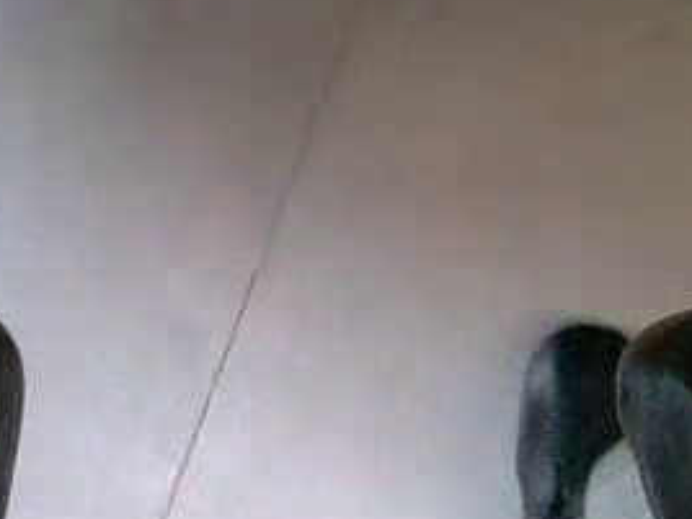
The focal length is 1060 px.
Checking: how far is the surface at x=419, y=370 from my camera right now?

64.0 cm.

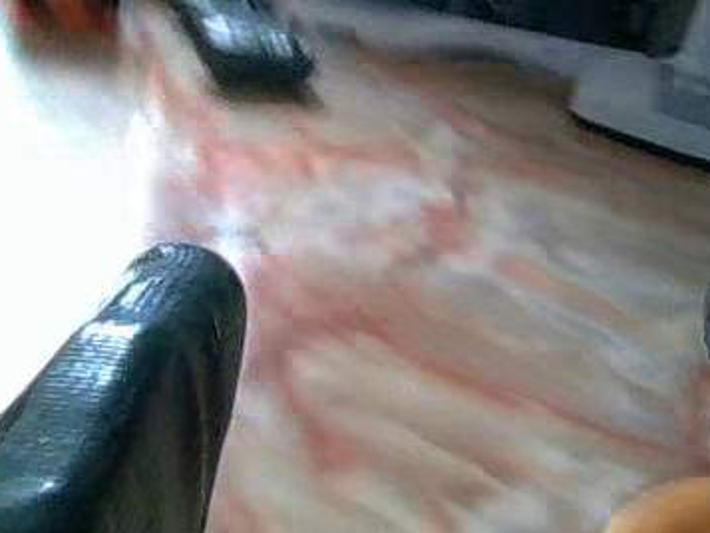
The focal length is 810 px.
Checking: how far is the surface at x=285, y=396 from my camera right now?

26.1 cm.

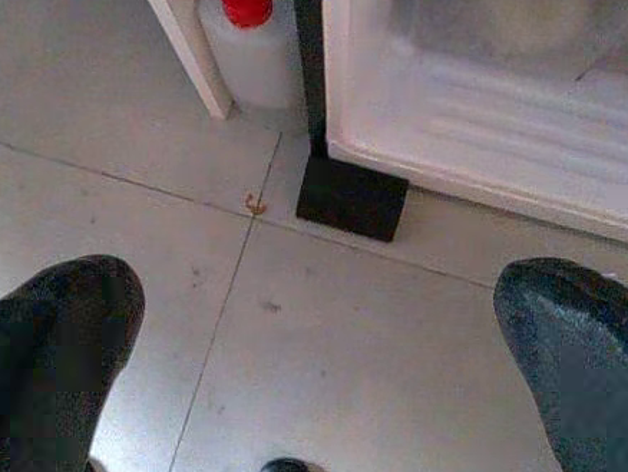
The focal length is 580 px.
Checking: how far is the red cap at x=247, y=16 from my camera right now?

45.1 cm.

